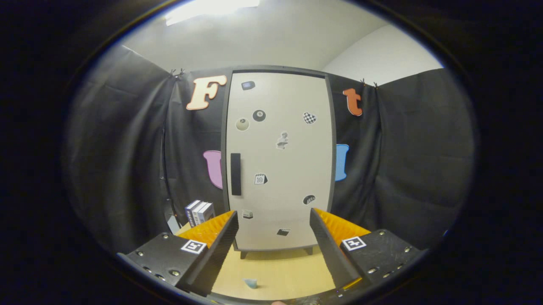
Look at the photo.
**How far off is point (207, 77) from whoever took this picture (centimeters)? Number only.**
77.6

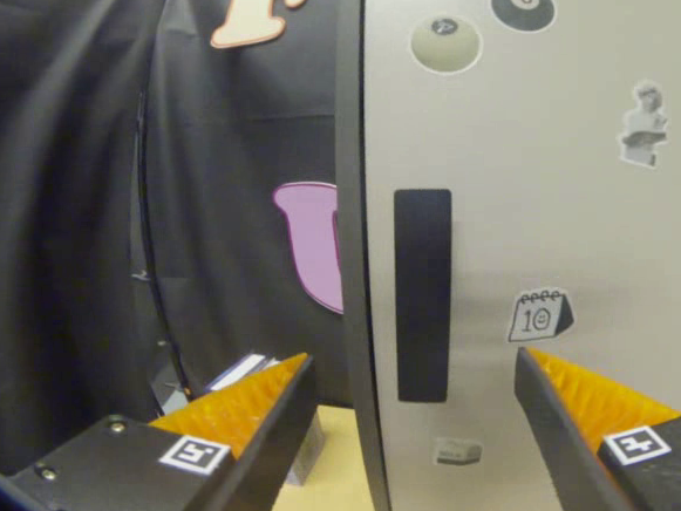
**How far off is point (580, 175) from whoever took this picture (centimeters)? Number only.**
18.6

